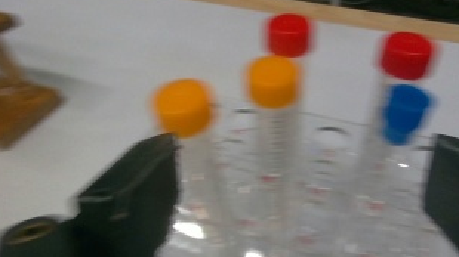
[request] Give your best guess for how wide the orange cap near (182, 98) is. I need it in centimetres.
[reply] 1.7 centimetres
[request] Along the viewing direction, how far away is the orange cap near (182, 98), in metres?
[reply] 0.107 metres
